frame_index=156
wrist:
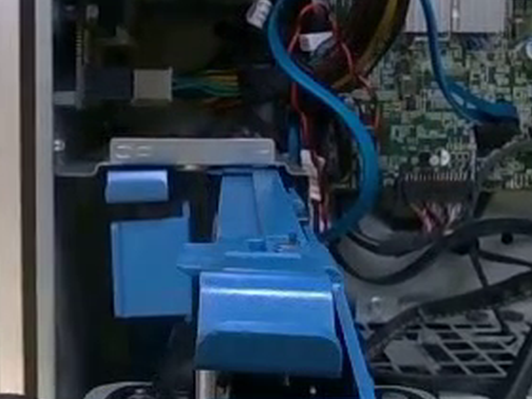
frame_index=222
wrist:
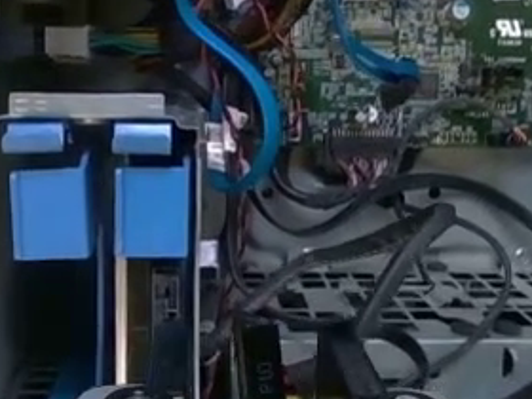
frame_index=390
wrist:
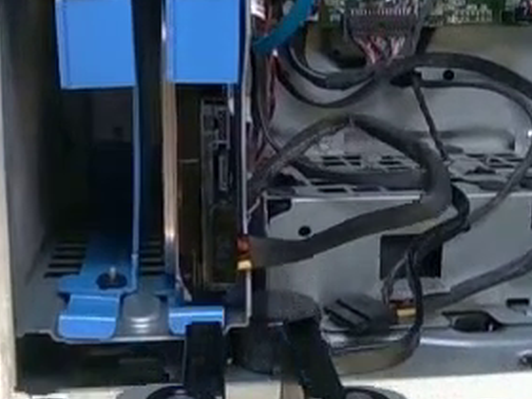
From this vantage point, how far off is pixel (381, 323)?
28.2 cm
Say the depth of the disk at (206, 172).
22.1 cm
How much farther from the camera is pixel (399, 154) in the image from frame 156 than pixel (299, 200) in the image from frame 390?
6.3 cm
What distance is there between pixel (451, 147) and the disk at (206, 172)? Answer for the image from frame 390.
19.5 cm
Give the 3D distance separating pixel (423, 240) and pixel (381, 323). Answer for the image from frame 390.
3.5 cm
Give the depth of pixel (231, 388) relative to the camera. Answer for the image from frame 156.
11.5 cm
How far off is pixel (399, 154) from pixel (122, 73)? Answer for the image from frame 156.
16.4 cm
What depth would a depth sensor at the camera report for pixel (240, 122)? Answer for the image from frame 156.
29.1 cm
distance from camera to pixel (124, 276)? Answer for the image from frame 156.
20.2 cm
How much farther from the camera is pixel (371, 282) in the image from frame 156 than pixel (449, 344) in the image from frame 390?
8.8 cm
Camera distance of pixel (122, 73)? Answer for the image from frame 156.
21.9 cm
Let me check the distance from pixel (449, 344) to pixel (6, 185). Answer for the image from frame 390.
16.4 cm
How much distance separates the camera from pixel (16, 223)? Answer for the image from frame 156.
35.0 cm
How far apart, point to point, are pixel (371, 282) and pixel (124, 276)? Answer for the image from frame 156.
18.5 cm
